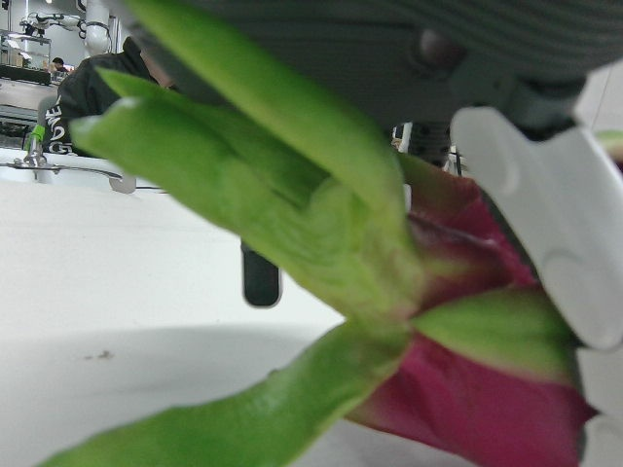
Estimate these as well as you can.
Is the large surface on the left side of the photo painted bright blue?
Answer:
No, that surface is white.
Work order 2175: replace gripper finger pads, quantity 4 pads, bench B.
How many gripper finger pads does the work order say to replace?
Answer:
4 pads
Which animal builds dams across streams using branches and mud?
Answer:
Beavers build dams out of branches and mud.
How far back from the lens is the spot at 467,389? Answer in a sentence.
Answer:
The depth is 4.3 in.
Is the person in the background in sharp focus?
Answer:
No, the background, including the person in dark clothing, looks somewhat blurry.
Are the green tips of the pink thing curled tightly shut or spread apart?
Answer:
Spread apart
